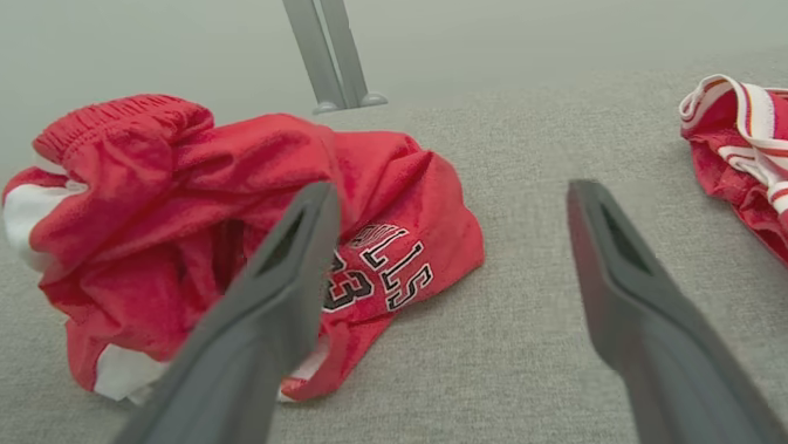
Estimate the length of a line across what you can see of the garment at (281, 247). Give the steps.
Physical size ≈ 19.3 cm
Edge pixels: (13, 246), (482, 249)
Size in pixels = sqrt((482 - 13)^2 + (249 - 246)^2) = 469 px
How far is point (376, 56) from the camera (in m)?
0.802
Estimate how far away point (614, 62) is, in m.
0.794
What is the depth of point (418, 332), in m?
0.263
